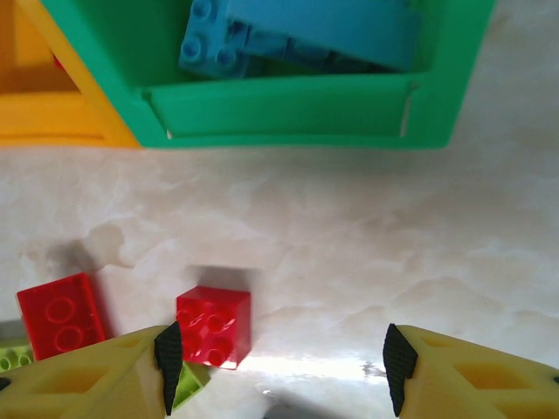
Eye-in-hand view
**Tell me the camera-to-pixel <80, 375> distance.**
2.8 inches.

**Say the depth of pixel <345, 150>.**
6.1 inches.

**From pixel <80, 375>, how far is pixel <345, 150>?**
4.9 inches.

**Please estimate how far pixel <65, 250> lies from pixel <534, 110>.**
9.7 inches.

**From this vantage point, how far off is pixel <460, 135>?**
5.5 inches.

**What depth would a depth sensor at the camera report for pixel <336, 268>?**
6.3 inches.

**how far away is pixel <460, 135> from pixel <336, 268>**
3.0 inches.

